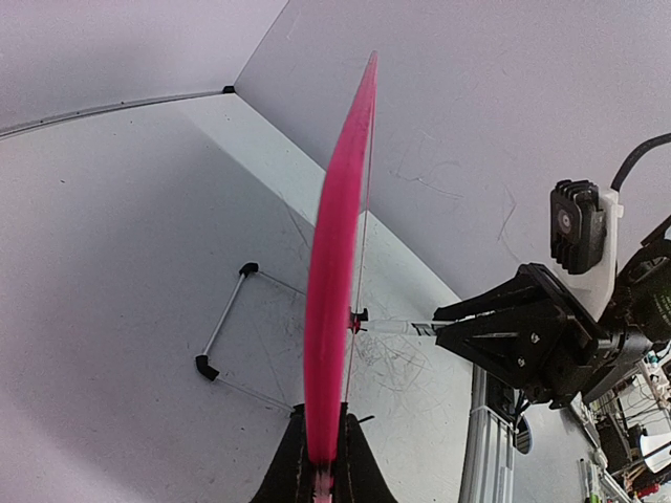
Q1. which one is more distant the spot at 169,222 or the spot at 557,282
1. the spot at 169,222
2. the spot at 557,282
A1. 1

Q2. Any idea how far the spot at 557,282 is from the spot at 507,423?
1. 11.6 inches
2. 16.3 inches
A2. 2

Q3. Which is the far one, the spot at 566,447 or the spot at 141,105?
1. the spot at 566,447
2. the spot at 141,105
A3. 1

